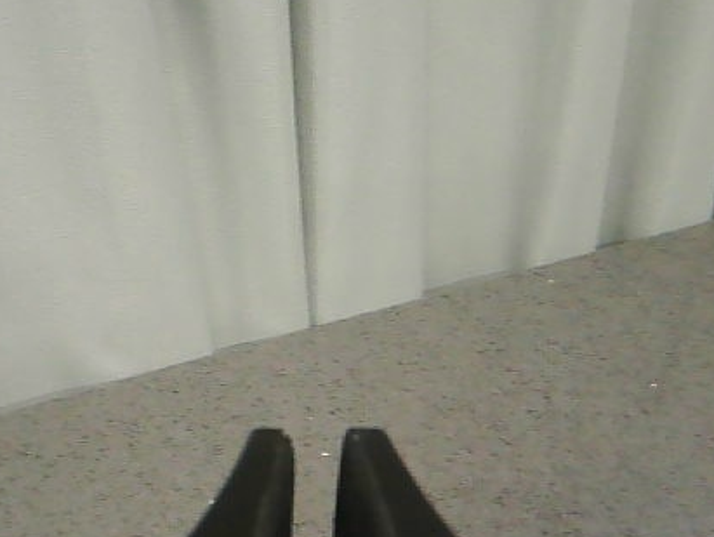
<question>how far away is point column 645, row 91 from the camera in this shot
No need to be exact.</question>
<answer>675mm</answer>
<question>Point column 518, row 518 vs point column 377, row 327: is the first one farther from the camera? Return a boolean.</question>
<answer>False</answer>
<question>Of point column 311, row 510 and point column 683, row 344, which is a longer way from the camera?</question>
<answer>Point column 683, row 344</answer>
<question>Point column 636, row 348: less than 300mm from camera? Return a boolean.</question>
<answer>False</answer>
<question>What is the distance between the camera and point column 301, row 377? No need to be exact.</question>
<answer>559mm</answer>
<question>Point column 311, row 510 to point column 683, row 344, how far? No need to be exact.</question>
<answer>302mm</answer>
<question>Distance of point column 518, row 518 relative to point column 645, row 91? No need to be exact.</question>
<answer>365mm</answer>
